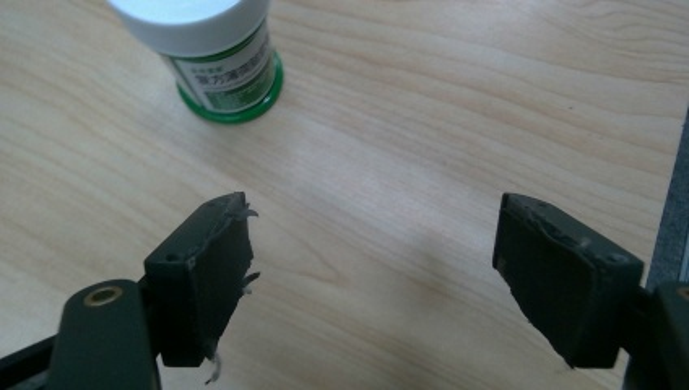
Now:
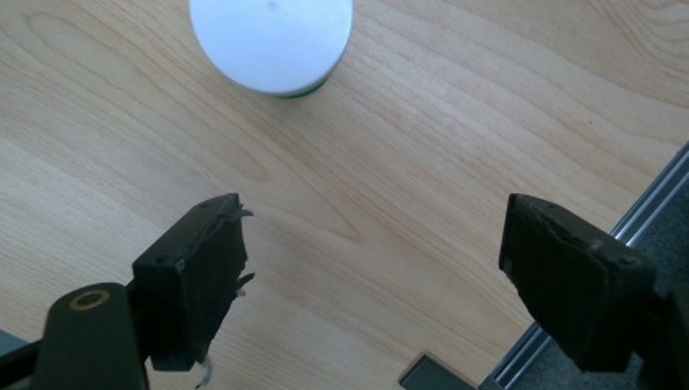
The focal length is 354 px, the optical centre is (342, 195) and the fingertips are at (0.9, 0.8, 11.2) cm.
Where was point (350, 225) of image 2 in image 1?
[325, 261]
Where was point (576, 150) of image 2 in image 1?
[569, 137]
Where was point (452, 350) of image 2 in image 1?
out of view
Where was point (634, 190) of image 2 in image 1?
[661, 173]
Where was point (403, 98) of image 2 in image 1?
[358, 109]
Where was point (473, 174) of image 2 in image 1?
[462, 178]
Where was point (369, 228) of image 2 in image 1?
[350, 262]
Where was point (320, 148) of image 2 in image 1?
[276, 172]
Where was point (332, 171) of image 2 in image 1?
[293, 197]
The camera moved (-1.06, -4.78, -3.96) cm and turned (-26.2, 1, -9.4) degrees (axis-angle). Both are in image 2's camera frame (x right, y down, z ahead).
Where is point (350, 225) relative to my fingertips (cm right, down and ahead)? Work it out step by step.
In image 1: (325, 261)
Lens distortion: small
With the camera's turn undone = (325, 261) rotated by (26.2, -1, 9.4) degrees = (321, 92)
Shift in y = 92 − 225 = -133 px
Pixels from centre = 92 − 195 = -103 px
Depth = (focal length × move down − pixels from centre × move ahead) ÷ shift = (354 × (-4.78) − (-103) × (-3.96)) ÷ (-133) = (-1692.12 − 407.88) ÷ (-133) = -2100 ÷ (-133) = 15.8 cm
Right of the camera = (x − centre x) × depth ÷ focal length = (350 − 342) × 15.8 ÷ 354 = 0.4 cm
Down from the camera = (y − centre y) × depth ÷ focal length = (225 − 195) × 15.8 ÷ 354 = 1.3 cm
Offset = (right, down, depth) − fingertips = (0.4, 1.3, 15.8) − (0.9, 0.8, 11.2) = (-0.5, 0.5, 4.6) cm
Would closing now pinch that exact spot? no
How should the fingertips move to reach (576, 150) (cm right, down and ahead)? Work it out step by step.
In image 1: (569, 137)
Lens distortion: small
With the camera's turn undone = (569, 137) rotated by (26.2, -1, 9.4) degrees = (622, -6)
Shift in y = -6 − 150 = -156 px
Pixels from centre = -6 − 195 = -201 px
Depth = (focal length × move down − pixels from centre × move ahead) ÷ shift = (354 × (-4.78) − (-201) × (-3.96)) ÷ (-156) = (-1692.12 − 795.96) ÷ (-156) = -2488.08 ÷ (-156) = 15.9 cm
Right of the camera = (x − centre x) × depth ÷ focal length = (576 − 342) × 15.9 ÷ 354 = 10.5 cm
Down from the camera = (y − centre y) × depth ÷ focal length = (150 − 195) × 15.9 ÷ 354 = -2.0 cm
Offset = (right, down, depth) − fingertips = (10.5, -2.0, 15.9) − (0.9, 0.8, 11.2) = (9.6, -2.8, 4.7) cm
Would closing now pinch that exact spot? no
